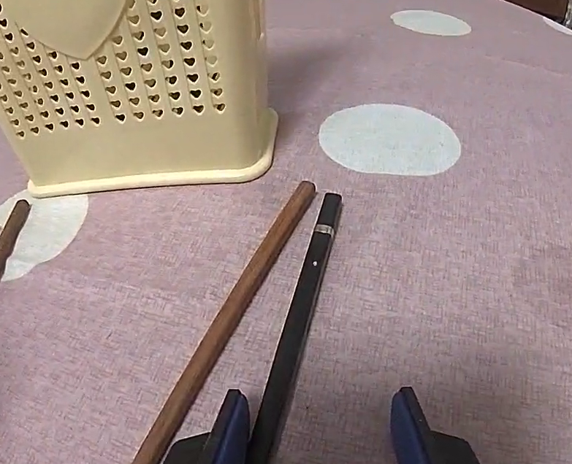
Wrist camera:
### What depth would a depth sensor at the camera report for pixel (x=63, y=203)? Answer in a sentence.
The distance between the camera and pixel (x=63, y=203) comes out to 206 mm.

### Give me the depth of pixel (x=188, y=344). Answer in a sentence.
As far as I can tell, pixel (x=188, y=344) is 144 mm from the camera.

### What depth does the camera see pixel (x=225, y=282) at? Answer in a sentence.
As far as I can tell, pixel (x=225, y=282) is 161 mm from the camera.

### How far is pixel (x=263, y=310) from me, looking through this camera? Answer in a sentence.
The distance between the camera and pixel (x=263, y=310) comes out to 152 mm.

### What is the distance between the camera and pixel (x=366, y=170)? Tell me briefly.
The picture puts pixel (x=366, y=170) at a depth of 201 mm.

